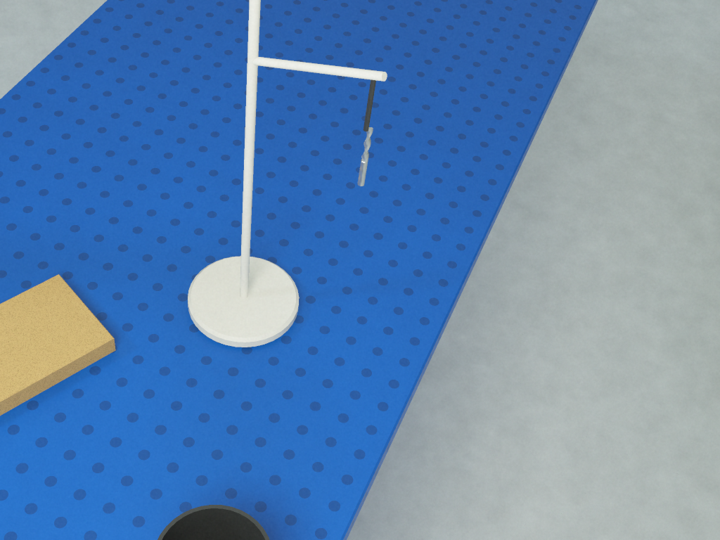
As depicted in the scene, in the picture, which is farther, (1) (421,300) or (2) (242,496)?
(1) (421,300)

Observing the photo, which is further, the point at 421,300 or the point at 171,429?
the point at 421,300

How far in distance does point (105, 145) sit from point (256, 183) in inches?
6.85

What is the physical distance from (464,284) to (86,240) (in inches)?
15.37

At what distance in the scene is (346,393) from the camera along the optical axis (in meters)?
0.936

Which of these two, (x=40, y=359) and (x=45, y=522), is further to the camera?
(x=40, y=359)

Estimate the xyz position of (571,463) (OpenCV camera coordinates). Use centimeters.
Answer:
(34.4, 31.5, 164.2)

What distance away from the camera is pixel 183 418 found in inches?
35.41

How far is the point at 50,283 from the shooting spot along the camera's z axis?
3.133 feet

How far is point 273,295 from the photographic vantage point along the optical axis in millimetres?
983

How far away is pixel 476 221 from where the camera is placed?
3.609 feet

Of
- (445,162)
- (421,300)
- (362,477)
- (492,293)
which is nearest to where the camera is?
(362,477)

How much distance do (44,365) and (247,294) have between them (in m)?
0.198

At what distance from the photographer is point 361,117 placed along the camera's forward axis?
3.905 ft

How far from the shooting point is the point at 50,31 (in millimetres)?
2211

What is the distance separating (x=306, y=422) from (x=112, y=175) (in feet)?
1.205

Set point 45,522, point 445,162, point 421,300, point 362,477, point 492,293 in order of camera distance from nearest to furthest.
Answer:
1. point 45,522
2. point 362,477
3. point 421,300
4. point 445,162
5. point 492,293

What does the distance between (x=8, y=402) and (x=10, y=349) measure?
0.169 feet

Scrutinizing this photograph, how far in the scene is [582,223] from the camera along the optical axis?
2.007 metres

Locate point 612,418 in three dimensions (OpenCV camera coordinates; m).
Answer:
(0.427, 0.251, 1.709)

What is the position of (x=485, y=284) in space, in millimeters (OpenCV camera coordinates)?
(233, 27, 1874)

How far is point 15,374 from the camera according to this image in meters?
0.886

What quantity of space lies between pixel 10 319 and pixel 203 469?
9.08 inches
